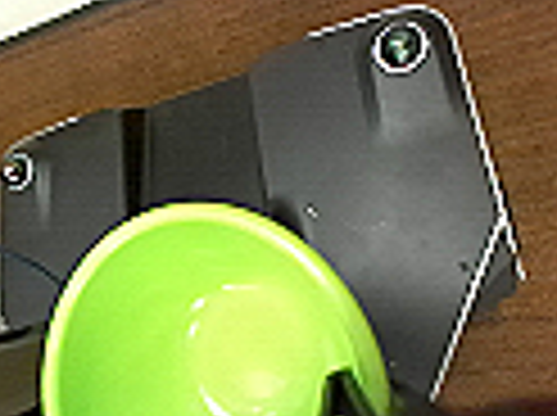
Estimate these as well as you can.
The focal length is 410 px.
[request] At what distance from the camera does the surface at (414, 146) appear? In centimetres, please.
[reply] Roughly 40.3 centimetres.
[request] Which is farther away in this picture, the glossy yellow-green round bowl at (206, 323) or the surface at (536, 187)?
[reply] The surface at (536, 187).
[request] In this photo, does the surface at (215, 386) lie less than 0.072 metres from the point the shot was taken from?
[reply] No.
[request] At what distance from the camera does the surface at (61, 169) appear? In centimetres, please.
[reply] Roughly 59.0 centimetres.
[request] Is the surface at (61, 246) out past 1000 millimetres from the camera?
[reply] No.
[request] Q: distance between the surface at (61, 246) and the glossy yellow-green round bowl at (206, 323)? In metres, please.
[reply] Roughly 0.474 metres.
